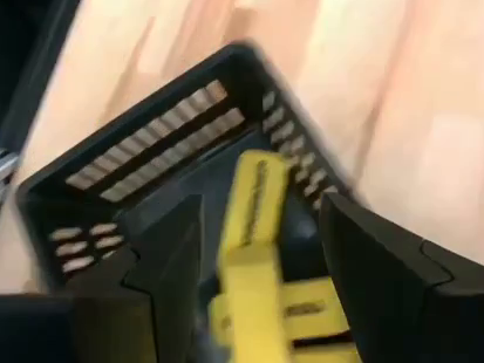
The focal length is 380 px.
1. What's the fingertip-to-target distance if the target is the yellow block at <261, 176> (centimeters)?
5.9 centimeters
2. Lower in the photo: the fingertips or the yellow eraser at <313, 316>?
the yellow eraser at <313, 316>
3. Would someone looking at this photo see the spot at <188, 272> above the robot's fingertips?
nope
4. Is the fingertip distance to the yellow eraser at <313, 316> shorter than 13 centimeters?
yep
